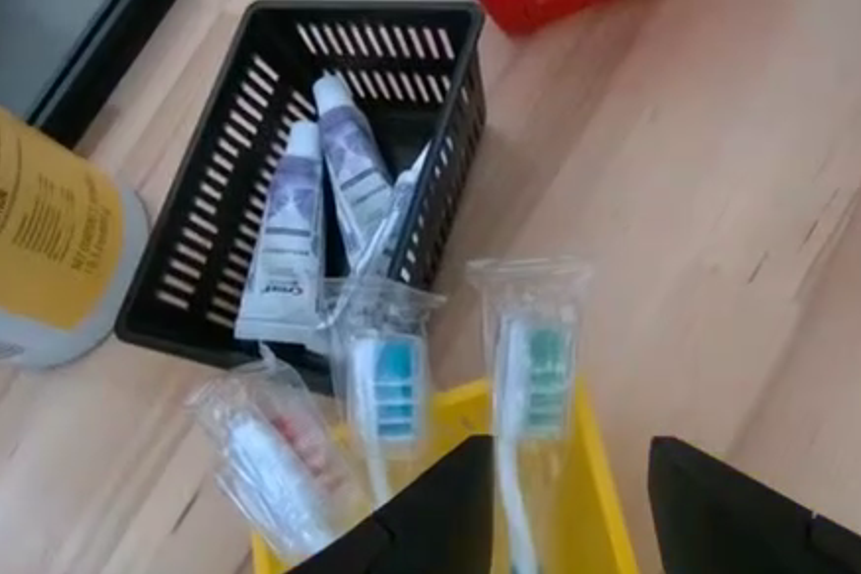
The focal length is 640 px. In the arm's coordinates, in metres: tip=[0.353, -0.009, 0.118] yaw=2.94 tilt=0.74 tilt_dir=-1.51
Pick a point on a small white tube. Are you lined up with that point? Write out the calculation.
Small white tube: at (278, 314)
Going straight down, the gripper lands at: (615, 516)
Error right in the picture ≈ -0.143 m
Error up in the picture ≈ 0.093 m
Picture right, in the arm's axes = (cos(yaw), sin(yaw)) = (cos(2.94), sin(2.94)) = (-0.980, 0.200)
Picture up, in the arm's axes = (-sin(yaw), cos(yaw)) = (-0.200, -0.980)
Move = error right × picture right + error up × picture up = -0.143 × (-0.980, 0.200) + 0.093 × (-0.200, -0.980) = (0.122, -0.120) m
Goal = tip + move = (0.353, -0.009) + (0.122, -0.120) = (0.475, -0.129) m
Length of the move = √(0.122² + (-0.120)²) = 0.171 m
Lined up (within 0.02 m)? 0.171 ≥ 0.02, so no
